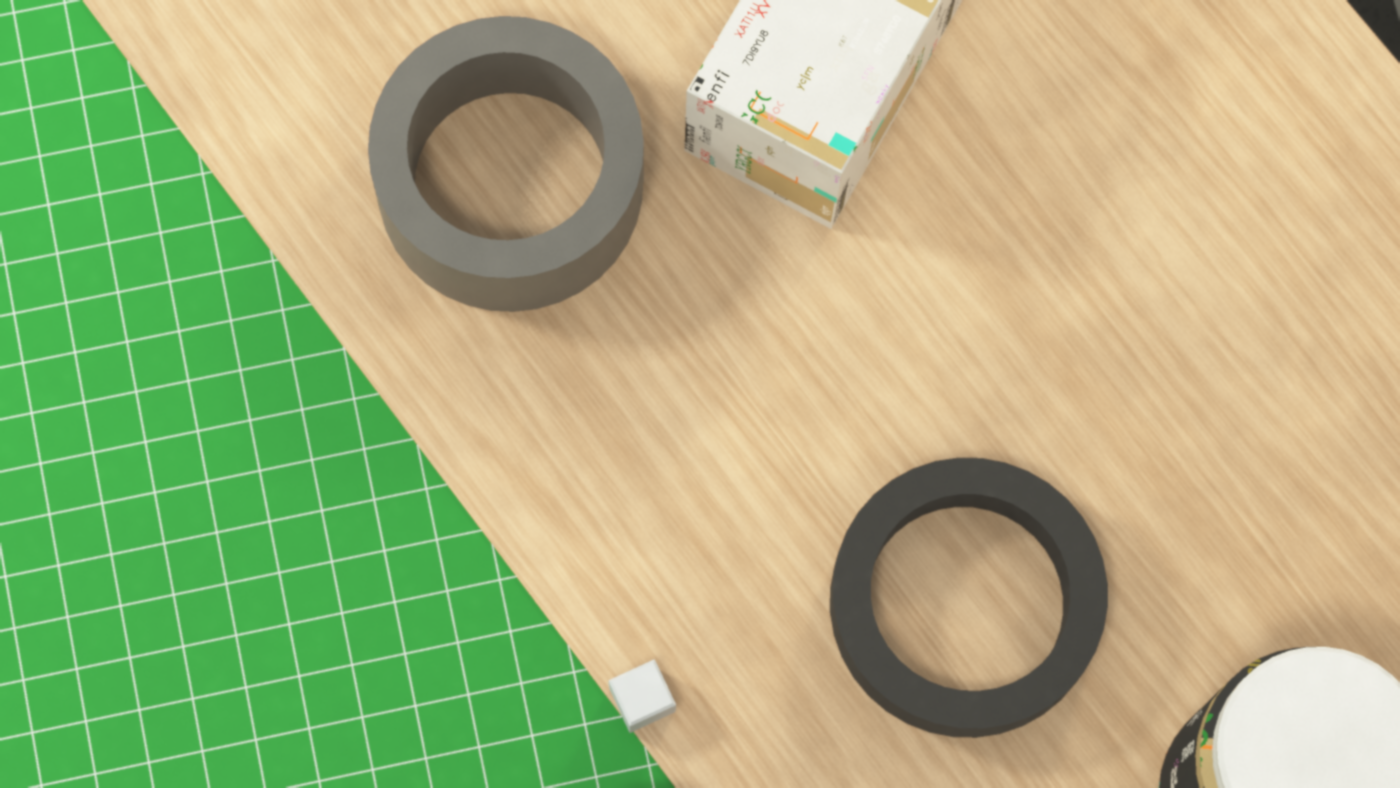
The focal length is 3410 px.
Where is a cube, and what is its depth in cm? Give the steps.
Position in the image: (642, 696)
Edges: (630, 670), (653, 721)
Size in the image = sqrt((653 - 630)^2 + (721 - 670)^2) = 56 px
Actual size: about 2.1 cm
Depth = focal length * actual size / size in the image = 3410 * 2.1 / 56 = 127.9 cm
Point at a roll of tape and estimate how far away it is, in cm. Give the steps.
Position in the image: (1018, 506)
Edges: (896, 716), (1039, 477)
Size in the image = sqrt((1039 - 896)^2 + (716 - 477)^2) = 279 px
Actual size: about 10.8 cm
Depth = focal length * actual size / size in the image = 3410 * 10.8 / 279 = 132.0 cm
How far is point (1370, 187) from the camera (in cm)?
136.2
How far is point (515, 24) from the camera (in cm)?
132.1
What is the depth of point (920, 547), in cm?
132.2
